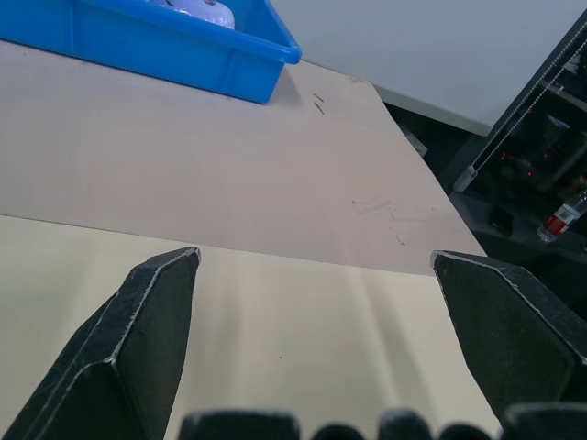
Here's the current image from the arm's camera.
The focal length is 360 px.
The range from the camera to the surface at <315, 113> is 0.399m.
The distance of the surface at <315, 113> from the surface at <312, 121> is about 0.024m.
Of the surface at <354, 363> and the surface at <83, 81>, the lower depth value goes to the surface at <354, 363>.
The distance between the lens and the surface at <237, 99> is 0.347m.
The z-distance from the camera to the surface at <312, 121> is 0.380m.
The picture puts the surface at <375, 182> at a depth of 0.326m.
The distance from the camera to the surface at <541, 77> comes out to 0.796m.
